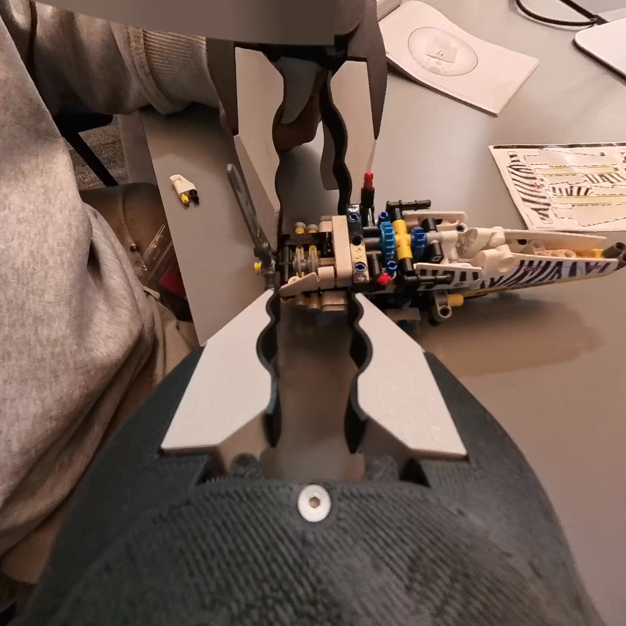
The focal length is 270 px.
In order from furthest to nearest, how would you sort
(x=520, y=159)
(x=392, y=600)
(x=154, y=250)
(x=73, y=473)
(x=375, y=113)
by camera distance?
(x=154, y=250)
(x=520, y=159)
(x=73, y=473)
(x=375, y=113)
(x=392, y=600)

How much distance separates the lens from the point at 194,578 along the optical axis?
0.135 ft

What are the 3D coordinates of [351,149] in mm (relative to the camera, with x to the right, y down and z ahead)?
(23, -96, 160)

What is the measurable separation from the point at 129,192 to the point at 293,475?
1.242 feet

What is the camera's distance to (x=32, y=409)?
16.1 cm

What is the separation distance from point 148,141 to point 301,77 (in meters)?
0.17

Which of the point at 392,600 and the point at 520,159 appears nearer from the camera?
the point at 392,600

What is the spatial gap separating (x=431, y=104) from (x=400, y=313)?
0.26 metres

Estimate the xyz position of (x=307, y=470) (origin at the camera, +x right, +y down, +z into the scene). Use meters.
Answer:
(-0.003, 0.089, 0.152)

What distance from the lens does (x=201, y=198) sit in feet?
0.76

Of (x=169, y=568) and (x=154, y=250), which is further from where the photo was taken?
(x=154, y=250)

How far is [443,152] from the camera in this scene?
25.7 cm

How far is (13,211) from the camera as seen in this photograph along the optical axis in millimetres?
185

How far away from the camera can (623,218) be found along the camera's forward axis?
225 mm

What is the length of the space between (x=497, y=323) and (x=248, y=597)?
20.6 centimetres

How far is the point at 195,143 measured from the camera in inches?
10.20

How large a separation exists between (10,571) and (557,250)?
401 millimetres

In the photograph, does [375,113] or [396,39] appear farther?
[396,39]

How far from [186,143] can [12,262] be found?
16.9cm

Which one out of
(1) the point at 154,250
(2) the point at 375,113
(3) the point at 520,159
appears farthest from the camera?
(1) the point at 154,250

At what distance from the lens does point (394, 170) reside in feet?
0.81

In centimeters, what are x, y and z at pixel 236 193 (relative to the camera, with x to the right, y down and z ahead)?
(-3.8, -5.9, 13.5)

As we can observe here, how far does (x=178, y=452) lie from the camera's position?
62 millimetres
